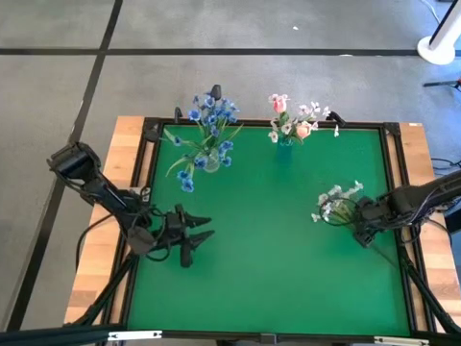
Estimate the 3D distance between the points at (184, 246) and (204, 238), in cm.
6.6
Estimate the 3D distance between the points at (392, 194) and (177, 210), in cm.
59.5
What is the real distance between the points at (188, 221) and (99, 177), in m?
0.275
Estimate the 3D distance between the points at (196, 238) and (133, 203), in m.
0.226
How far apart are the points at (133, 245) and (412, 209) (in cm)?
69.5
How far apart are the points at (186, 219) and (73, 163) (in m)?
0.321
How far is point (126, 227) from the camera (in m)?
0.829
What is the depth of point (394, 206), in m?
0.773
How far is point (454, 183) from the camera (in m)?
0.722
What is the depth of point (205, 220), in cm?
90.2
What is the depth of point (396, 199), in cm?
76.7
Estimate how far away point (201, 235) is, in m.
0.867
